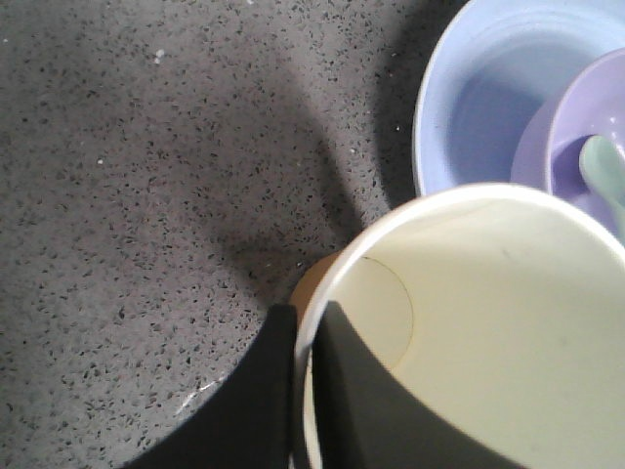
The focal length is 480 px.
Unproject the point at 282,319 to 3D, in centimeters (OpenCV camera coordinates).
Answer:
(-0.5, 2.3, 10.5)

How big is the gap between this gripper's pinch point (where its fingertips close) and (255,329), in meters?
0.104

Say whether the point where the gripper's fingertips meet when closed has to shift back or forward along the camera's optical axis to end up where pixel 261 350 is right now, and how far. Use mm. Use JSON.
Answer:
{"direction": "back", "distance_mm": 29}

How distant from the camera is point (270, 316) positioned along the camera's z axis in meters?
0.106

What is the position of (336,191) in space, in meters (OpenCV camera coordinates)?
(0.016, -0.011, 0.237)

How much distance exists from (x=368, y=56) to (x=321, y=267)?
0.114m

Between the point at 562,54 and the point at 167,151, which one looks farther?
the point at 562,54

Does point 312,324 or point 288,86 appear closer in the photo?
point 312,324

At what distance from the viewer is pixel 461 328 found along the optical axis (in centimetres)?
16.7

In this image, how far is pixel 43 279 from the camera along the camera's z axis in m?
0.201

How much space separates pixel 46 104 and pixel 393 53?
0.169 metres

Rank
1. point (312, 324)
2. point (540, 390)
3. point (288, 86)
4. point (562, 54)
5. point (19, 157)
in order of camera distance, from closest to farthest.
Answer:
point (312, 324), point (540, 390), point (19, 157), point (288, 86), point (562, 54)

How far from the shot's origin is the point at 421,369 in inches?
7.14

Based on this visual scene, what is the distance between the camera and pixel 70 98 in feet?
0.702

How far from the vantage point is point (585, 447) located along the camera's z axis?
0.120 metres

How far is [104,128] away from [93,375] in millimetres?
106

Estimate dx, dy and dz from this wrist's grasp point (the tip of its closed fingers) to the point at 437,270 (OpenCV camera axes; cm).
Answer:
(4.6, -1.1, 4.8)

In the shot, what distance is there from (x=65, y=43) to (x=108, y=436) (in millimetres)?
171

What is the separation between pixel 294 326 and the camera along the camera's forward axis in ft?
0.334

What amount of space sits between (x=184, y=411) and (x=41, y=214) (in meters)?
0.104

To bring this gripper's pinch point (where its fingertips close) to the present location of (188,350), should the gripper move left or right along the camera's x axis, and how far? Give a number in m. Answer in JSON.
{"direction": "left", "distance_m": 0.051}

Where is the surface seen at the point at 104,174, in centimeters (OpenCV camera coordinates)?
(-8.9, -1.8, 21.3)

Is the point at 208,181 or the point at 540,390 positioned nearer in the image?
the point at 540,390

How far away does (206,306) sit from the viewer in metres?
0.216

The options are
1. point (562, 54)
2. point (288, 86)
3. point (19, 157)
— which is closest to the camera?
point (19, 157)

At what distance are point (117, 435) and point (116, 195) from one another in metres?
0.100

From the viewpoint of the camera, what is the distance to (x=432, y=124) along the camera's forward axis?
22.3 cm
